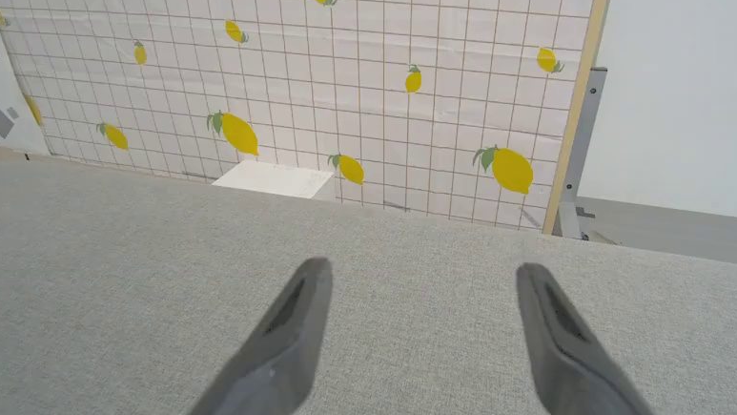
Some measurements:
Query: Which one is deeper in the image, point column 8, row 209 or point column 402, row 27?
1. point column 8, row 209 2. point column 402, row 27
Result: 2.
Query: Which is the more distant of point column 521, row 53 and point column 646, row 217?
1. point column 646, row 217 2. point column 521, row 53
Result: 1.
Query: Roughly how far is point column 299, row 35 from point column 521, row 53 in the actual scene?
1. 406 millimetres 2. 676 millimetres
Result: 1.
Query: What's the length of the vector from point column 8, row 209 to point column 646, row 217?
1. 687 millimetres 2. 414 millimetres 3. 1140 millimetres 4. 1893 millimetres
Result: 3.
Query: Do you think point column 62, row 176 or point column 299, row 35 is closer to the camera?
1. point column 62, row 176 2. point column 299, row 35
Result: 1.
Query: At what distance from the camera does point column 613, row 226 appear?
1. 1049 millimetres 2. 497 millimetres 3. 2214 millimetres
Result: 1.
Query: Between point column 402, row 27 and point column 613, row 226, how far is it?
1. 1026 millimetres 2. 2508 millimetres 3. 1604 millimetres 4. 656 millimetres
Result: 4.
